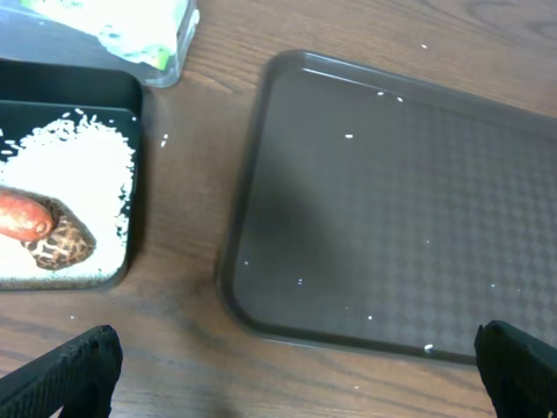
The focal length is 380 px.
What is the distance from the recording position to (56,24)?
1.189 ft

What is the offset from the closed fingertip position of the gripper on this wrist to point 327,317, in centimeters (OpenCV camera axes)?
(3.7, 5.6, 21.6)

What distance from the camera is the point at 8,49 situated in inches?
14.22

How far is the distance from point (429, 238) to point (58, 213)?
1.039ft

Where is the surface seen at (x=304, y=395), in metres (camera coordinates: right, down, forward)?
(0.020, 0.143, 0.286)

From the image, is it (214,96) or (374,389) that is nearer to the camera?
(374,389)

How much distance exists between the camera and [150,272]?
1.002 ft

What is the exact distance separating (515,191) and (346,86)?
0.218m

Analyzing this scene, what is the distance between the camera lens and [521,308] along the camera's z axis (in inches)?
13.47

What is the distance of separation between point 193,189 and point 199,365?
0.145 m

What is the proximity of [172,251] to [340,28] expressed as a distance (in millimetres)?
331

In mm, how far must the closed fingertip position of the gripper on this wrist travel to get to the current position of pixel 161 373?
221

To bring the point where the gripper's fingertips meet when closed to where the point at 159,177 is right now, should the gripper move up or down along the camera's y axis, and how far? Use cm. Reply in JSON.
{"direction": "up", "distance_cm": 6.2}

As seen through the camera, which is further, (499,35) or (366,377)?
(499,35)

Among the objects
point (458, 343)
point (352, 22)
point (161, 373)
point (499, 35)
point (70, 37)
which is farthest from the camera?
point (499, 35)

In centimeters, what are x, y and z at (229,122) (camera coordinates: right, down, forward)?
(-4.8, -8.5, 37.2)

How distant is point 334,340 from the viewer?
0.305 m

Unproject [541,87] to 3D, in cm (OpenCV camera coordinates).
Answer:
(34.6, -16.0, 47.2)

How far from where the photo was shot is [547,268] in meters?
0.363

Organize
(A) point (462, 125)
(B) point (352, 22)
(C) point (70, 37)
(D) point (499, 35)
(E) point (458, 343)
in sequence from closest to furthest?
1. (E) point (458, 343)
2. (C) point (70, 37)
3. (A) point (462, 125)
4. (B) point (352, 22)
5. (D) point (499, 35)

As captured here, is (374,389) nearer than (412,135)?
Yes

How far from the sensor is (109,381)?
0.093 metres

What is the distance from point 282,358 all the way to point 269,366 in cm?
1.2

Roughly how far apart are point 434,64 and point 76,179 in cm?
41.5

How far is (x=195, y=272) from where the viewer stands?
311 mm

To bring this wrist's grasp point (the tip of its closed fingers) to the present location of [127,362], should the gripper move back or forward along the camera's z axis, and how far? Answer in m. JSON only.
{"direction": "forward", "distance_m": 0.183}

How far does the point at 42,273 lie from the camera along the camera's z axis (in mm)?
287
